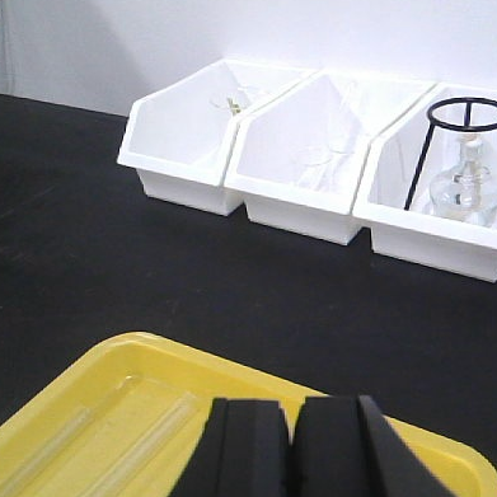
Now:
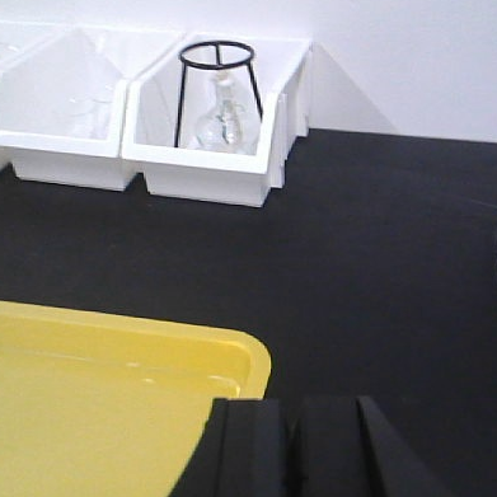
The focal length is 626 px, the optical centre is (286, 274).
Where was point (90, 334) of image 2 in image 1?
hidden
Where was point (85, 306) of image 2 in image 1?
[299, 373]
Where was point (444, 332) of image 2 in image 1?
out of view
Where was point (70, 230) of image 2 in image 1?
[292, 284]
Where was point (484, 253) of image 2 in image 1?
out of view
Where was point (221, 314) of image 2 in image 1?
[443, 411]
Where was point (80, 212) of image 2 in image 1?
[303, 265]
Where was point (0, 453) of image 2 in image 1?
out of view
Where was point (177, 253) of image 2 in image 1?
[398, 327]
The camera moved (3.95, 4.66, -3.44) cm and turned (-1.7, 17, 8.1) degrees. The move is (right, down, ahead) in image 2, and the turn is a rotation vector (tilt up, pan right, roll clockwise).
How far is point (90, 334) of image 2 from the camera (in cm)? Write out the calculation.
Match in image 1: hidden, so can't triangulate
Depth ≈ 46.7 cm
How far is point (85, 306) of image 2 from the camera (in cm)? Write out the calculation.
Match in image 1: (299, 373)
Lens distortion: small
With the camera's turn undone = (299, 373) rotated by (1.7, -17, -8.1) degrees = (123, 368)
Disparity in y = 368 - 306 = 62 px
Pixels from centre = 368 - 274 = 94 px
Depth = (focal length · move down - pixels from centre · move ahead) / disparity = (626 · 4.66 - 94 · (-3.44)) / 62 = (2917.16 - (-323.36)) / 62 = 3240.52 / 62 = 52.3 cm
